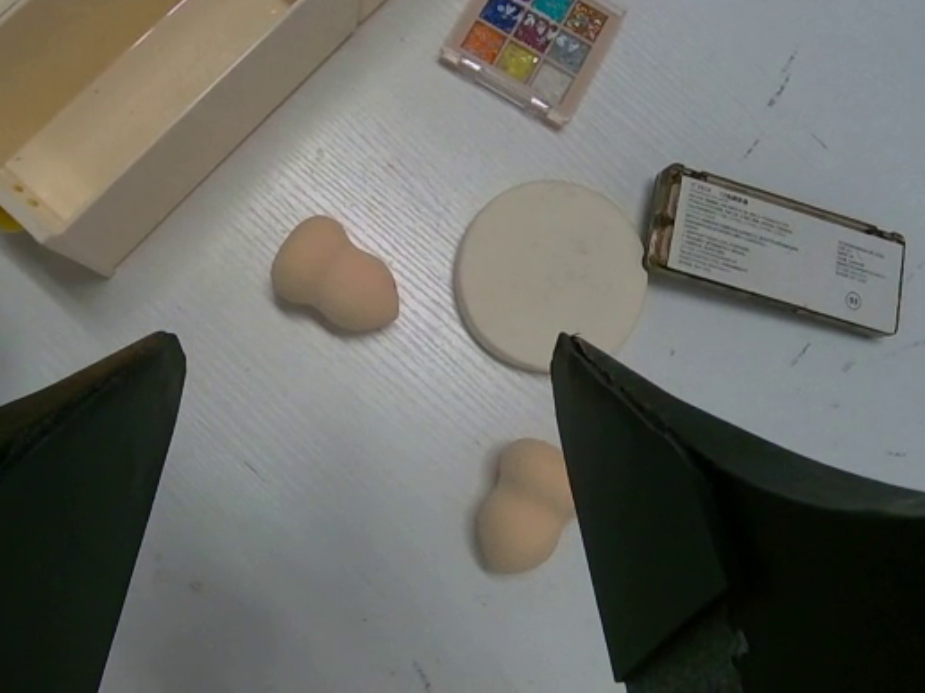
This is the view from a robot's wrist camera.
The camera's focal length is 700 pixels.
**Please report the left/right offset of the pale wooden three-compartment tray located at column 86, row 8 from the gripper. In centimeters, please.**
12.0 cm to the left.

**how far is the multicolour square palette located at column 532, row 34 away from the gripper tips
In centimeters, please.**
24.9 cm.

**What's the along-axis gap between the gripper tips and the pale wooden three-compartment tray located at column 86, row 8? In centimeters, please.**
17.9 cm.

